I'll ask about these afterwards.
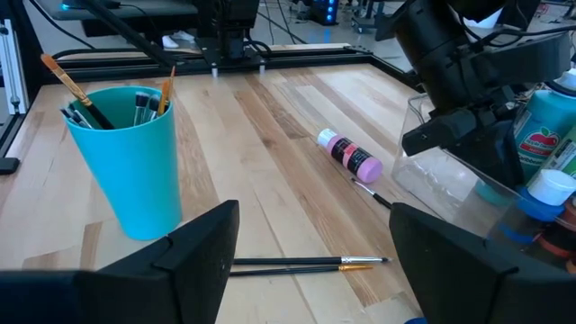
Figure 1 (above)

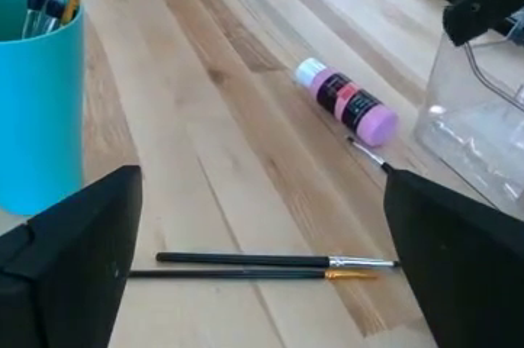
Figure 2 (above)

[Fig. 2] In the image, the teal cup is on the left.
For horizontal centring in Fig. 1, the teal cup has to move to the right.
